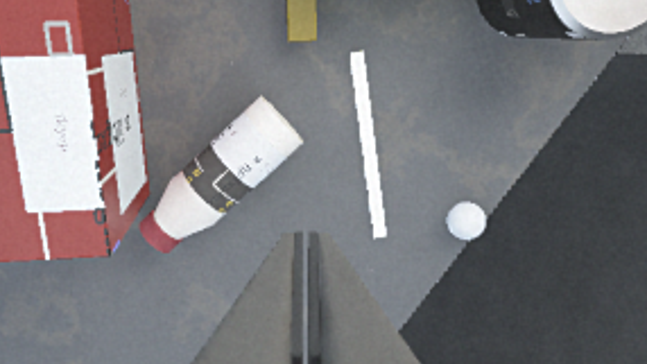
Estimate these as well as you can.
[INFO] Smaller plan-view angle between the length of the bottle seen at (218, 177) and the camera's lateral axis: 42°
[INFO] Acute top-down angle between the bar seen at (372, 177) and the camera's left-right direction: 81°
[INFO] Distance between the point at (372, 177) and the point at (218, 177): 11.9cm
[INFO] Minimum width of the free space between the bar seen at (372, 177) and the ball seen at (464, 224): 4.7cm
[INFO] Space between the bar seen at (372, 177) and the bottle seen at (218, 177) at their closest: 4.6cm
